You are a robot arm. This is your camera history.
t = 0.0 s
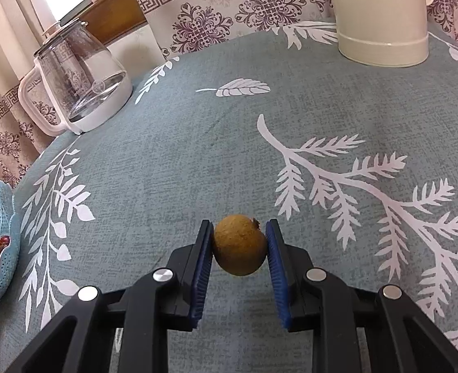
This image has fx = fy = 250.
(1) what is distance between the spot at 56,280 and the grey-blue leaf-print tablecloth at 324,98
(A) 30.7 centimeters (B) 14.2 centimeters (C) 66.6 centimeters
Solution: A
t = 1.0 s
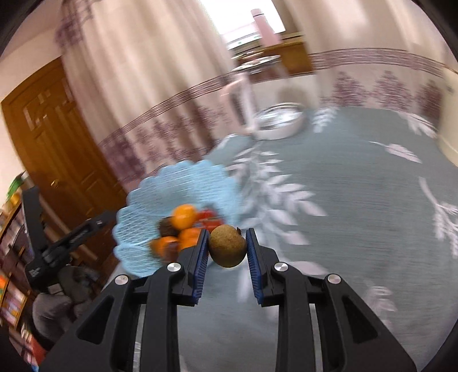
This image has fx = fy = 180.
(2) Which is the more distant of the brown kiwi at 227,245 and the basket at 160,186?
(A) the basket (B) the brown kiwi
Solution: A
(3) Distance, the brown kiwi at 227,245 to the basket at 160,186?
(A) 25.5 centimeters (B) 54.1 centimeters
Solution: A
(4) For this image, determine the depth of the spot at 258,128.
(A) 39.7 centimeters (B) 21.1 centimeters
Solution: A
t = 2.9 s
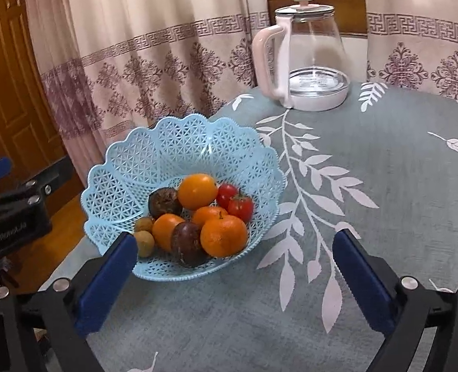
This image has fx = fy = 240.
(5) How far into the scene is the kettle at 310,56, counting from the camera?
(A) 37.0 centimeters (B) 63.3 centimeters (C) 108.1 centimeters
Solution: A
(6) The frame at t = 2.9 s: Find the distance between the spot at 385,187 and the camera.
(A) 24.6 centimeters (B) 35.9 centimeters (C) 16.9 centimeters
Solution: A
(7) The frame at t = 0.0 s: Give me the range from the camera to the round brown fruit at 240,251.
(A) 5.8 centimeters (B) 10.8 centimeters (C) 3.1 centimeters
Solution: B
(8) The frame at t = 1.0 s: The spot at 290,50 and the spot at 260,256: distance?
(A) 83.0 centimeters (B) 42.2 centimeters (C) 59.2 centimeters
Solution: C
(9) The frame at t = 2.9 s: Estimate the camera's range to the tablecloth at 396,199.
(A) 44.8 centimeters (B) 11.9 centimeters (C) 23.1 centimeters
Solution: C
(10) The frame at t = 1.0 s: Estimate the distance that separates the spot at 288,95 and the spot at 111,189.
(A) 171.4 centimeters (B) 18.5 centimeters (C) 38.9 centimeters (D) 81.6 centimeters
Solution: A
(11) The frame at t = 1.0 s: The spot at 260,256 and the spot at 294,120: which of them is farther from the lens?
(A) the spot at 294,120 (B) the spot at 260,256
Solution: A
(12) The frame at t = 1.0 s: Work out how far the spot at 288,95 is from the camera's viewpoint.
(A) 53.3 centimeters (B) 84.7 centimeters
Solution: A
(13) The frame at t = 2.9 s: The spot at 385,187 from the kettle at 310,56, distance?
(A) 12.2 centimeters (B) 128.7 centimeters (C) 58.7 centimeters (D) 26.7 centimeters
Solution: D
